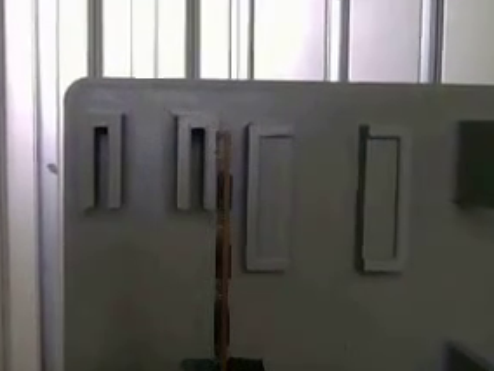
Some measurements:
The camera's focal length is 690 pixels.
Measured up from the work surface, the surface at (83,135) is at 0.8 inches.
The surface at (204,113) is 0.7 inches above the work surface.
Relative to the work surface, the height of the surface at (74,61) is 0.0 inches.
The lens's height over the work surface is 11.2 inches.
